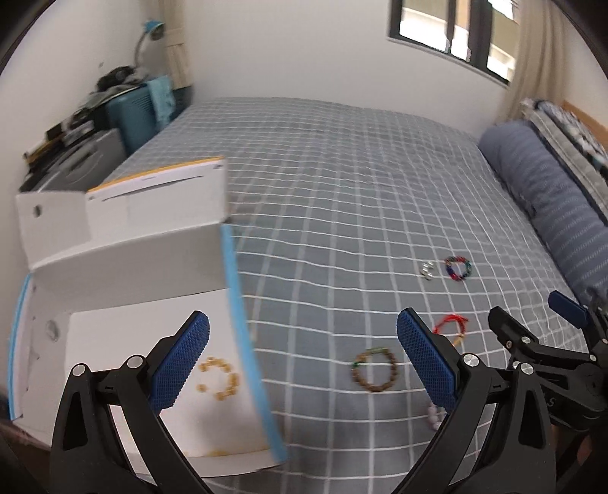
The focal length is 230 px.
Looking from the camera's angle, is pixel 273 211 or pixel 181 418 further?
pixel 273 211

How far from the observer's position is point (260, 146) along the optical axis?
0.691 m

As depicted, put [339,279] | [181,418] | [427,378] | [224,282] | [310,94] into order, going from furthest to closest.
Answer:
[310,94]
[339,279]
[224,282]
[181,418]
[427,378]

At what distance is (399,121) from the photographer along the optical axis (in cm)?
85.6

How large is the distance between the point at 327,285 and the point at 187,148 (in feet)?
2.269

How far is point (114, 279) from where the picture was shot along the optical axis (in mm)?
234

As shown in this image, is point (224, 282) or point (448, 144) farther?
point (448, 144)

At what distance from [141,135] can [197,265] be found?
0.870 m

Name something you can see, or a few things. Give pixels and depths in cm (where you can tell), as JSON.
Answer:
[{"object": "yellow bead bracelet", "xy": [219, 378]}, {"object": "white cardboard box", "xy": [125, 250], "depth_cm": 21.5}]

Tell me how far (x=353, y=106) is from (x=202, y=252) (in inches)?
40.20

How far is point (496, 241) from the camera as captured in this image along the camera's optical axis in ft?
1.429

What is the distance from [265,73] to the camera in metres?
0.881

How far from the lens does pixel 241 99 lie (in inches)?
36.92

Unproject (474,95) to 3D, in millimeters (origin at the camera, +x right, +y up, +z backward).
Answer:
(881, 784, -744)

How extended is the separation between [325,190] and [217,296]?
33.9cm

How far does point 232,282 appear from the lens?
0.629ft

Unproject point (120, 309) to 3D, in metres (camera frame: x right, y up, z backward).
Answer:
(-0.278, -0.092, -0.269)

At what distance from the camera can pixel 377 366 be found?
0.830 ft
